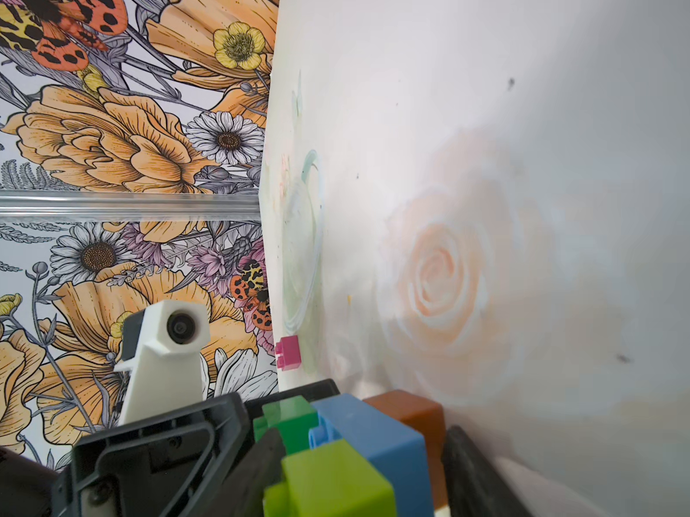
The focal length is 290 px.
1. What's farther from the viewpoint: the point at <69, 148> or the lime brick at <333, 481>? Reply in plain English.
The point at <69, 148> is the more distant one.
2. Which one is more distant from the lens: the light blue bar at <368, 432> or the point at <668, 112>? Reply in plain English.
The light blue bar at <368, 432> lies farther out.
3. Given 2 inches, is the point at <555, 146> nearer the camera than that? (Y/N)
N
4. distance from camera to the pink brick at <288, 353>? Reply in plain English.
I'd estimate 13.3 inches.
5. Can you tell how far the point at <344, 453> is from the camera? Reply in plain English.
Approximately 3.1 inches.
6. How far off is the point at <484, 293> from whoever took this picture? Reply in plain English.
That's 3.3 inches.
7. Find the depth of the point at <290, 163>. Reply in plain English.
It's 12.7 inches away.
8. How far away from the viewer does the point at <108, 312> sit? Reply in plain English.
The camera is 22.2 inches from the point at <108, 312>.
